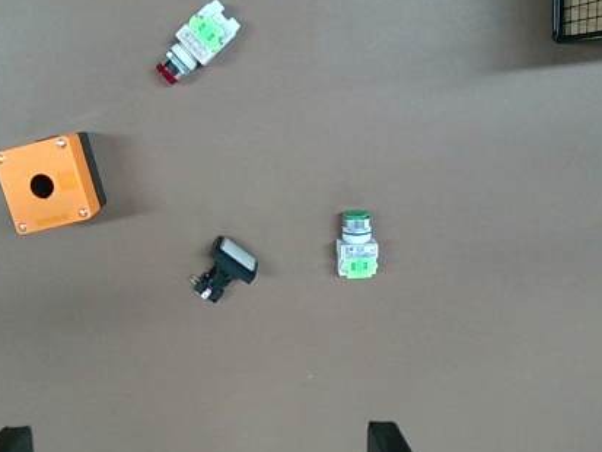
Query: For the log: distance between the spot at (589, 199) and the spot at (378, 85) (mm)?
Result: 249
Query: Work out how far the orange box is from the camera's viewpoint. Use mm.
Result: 491
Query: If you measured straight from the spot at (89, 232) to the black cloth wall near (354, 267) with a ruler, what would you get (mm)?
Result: Not found.
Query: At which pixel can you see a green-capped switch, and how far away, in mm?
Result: (357, 247), 569 millimetres
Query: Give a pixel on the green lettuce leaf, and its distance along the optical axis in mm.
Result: No green lettuce leaf in view.
